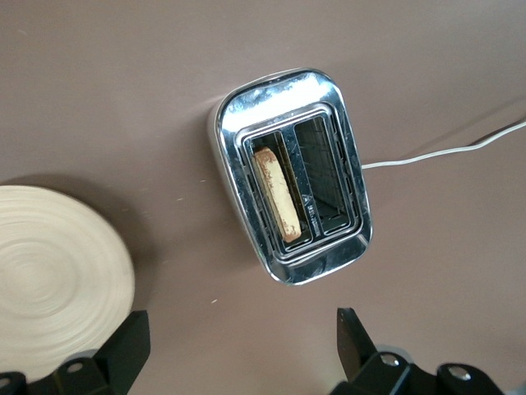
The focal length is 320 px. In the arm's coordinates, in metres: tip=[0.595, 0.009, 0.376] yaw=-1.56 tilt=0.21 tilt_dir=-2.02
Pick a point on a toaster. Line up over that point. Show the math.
Toaster: pixel (283, 147)
Where the gripper would land: (212, 188)
Offset right in the image ≈ 0.075 m
Offset up in the image ≈ 0.073 m
Image right, in the arm's axes = (cos(yaw), sin(yaw)) = (cos(-1.56), sin(-1.56)) = (0.011, -1.000)
Image up, in the arm's axes = (-sin(yaw), cos(yaw)) = (1.000, 0.011)
Move = offset right × image right + offset up × image up = 0.075 × (0.011, -1.000) + 0.073 × (1.000, 0.011) = (0.074, -0.074) m
Goal = tip + move = (0.595, 0.009) + (0.074, -0.074) = (0.669, -0.065) m
Distance to move = √(0.074² + (-0.074)²) = 0.105 m
Lined up before the move (within 0.02 m)? 0.105 ≥ 0.02, so no
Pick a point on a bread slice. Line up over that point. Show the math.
Bread slice: pixel (269, 170)
Where the gripper would land: (212, 188)
Offset right in the image ≈ 0.057 m
Offset up in the image ≈ 0.049 m
Image right, in the arm's axes = (cos(yaw), sin(yaw)) = (cos(-1.56), sin(-1.56)) = (0.011, -1.000)
Image up, in the arm's axes = (-sin(yaw), cos(yaw)) = (1.000, 0.011)
Move = offset right × image right + offset up × image up = 0.057 × (0.011, -1.000) + 0.049 × (1.000, 0.011) = (0.050, -0.056) m
Goal = tip + move = (0.595, 0.009) + (0.050, -0.056) = (0.645, -0.047) m
Distance to move = √(0.050² + (-0.056)²) = 0.075 m
Lined up before the move (within 0.02 m)? 0.075 ≥ 0.02, so no
